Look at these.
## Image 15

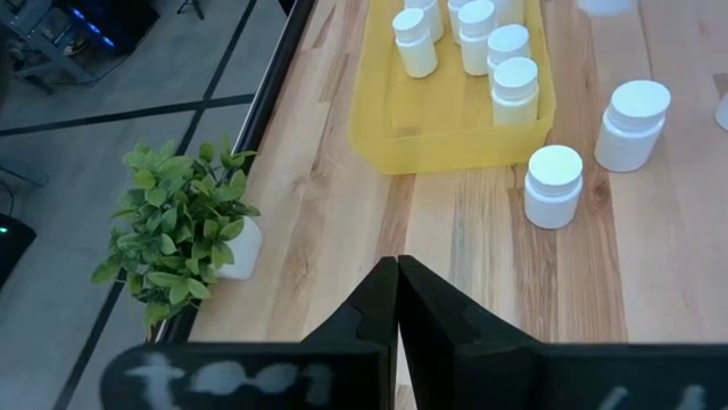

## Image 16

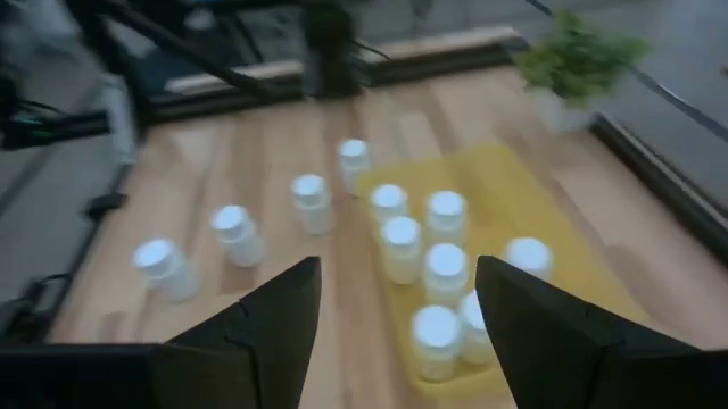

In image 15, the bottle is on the right.
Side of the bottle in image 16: left.
